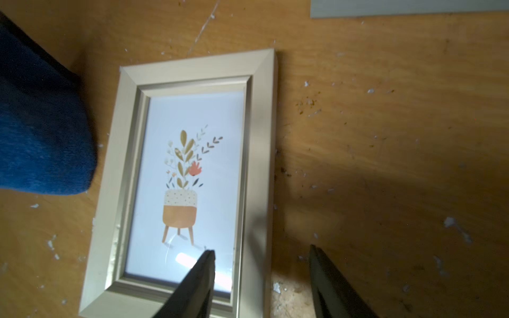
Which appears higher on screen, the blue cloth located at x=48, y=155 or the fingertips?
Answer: the blue cloth located at x=48, y=155
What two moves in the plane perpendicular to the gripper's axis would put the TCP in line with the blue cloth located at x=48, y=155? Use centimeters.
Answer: 17.1 cm left, 2.4 cm up
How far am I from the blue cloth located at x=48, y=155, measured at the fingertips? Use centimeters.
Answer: approximately 18.6 cm
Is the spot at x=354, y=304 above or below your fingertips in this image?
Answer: below
